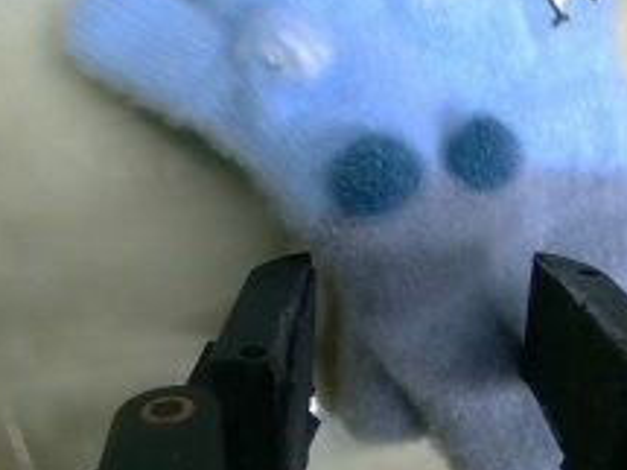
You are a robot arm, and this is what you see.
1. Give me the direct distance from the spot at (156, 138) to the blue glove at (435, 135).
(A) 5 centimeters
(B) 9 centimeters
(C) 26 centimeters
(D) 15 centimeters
(A) 5 centimeters
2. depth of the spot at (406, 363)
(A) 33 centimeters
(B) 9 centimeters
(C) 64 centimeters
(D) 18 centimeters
(B) 9 centimeters
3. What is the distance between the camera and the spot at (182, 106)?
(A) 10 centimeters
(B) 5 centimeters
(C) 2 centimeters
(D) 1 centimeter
(A) 10 centimeters
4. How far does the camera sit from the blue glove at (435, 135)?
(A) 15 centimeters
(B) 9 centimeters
(B) 9 centimeters
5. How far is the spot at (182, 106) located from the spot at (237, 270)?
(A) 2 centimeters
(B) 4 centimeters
(B) 4 centimeters
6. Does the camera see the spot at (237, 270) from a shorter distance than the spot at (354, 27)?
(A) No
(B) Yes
(A) No
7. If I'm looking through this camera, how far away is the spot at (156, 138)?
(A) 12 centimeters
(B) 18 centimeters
(A) 12 centimeters
